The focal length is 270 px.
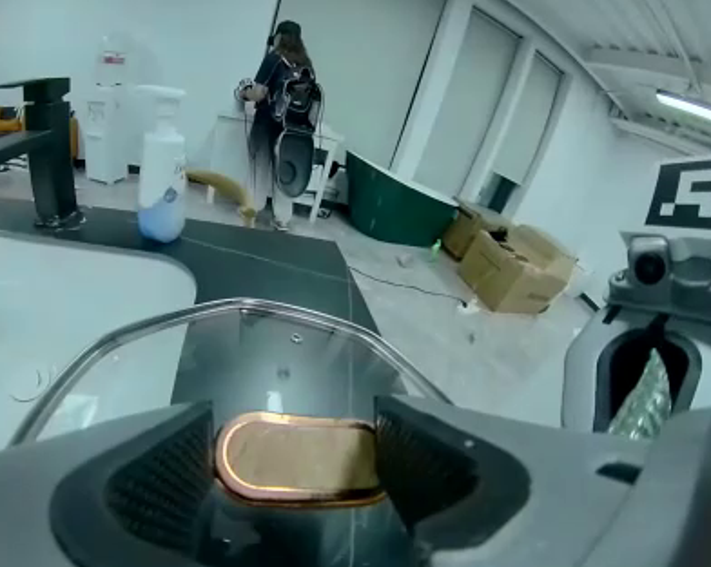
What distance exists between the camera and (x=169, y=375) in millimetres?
157

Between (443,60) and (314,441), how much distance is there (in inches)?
134.77

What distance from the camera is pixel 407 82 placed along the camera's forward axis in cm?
252.3

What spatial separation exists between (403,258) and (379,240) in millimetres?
311

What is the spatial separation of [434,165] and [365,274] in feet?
6.132

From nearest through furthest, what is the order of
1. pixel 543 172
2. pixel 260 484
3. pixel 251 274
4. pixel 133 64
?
pixel 260 484, pixel 251 274, pixel 133 64, pixel 543 172

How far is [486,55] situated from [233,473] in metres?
3.874

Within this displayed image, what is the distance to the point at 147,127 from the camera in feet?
6.134

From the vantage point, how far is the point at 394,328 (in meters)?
1.656

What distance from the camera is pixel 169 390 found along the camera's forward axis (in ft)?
0.490

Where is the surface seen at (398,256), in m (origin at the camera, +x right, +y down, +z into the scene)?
(0.389, -0.245, 2.508)

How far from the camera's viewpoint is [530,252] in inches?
95.88

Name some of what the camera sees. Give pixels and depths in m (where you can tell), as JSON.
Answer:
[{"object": "glass", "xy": [260, 354]}, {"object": "knob", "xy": [300, 459], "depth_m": 0.092}]

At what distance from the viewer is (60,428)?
0.093 m

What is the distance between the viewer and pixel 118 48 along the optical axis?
4.198 ft

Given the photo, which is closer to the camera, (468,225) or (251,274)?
(251,274)

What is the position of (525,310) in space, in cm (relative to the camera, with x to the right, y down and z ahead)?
(159.5, 26.0, 247.0)

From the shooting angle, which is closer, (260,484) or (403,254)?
(260,484)
